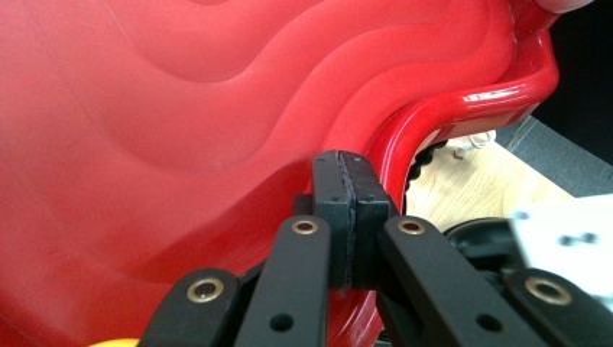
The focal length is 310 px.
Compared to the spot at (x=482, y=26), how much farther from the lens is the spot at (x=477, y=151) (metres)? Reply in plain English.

Compared with the spot at (x=482, y=26), the spot at (x=477, y=151) is farther from the lens by 0.376 meters.

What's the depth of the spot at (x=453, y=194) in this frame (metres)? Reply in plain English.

The spot at (x=453, y=194) is at a depth of 0.493 meters.

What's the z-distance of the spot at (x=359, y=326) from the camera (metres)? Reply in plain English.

The camera is separated from the spot at (x=359, y=326) by 0.084 meters.

